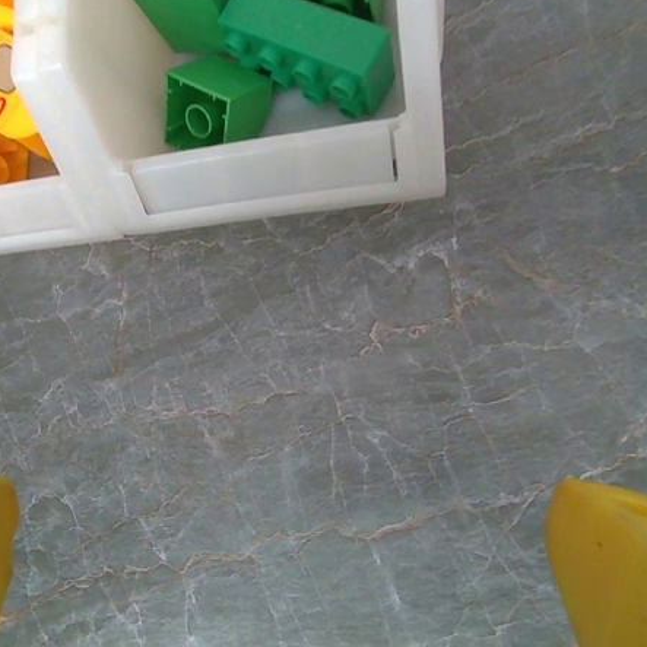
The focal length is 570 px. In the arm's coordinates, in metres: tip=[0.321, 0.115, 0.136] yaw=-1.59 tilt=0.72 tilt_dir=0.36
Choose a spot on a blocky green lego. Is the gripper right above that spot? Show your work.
Blocky green lego: at (320, 48)
Where the gripper would land: (384, 454)
Offset right in the image ≈ -0.013 m
Offset up in the image ≈ 0.141 m
Image right, in the arm's axes = (cos(yaw), sin(yaw)) = (cos(-1.59), sin(-1.59)) = (-0.019, -1.000)
Image up, in the arm's axes = (-sin(yaw), cos(yaw)) = (1.000, -0.019)
Move = offset right × image right + offset up × image up = -0.013 × (-0.019, -1.000) + 0.141 × (1.000, -0.019) = (0.141, 0.010) m
New position = tip + move = (0.321, 0.115) + (0.141, 0.010) = (0.462, 0.125) m
Length of the move = √(0.141² + 0.010²) = 0.141 m
Lined up (within 0.02 m)? 0.141 ≥ 0.02, so no
